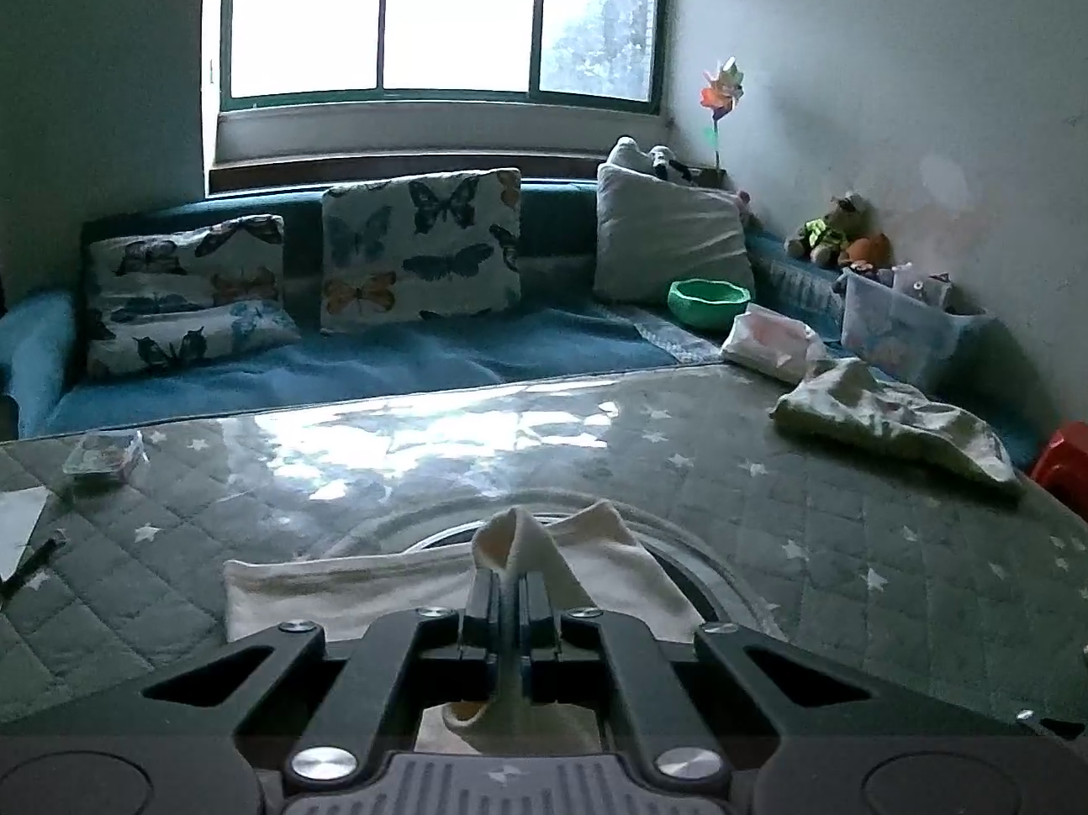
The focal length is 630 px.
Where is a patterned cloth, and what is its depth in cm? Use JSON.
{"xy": [421, 245], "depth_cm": 177.6}
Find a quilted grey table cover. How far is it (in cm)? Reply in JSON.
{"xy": [958, 595], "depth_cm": 38.7}
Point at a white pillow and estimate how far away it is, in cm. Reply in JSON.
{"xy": [660, 230], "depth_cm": 198.4}
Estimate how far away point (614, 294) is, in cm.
201.3
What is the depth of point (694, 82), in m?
2.45
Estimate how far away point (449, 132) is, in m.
2.41
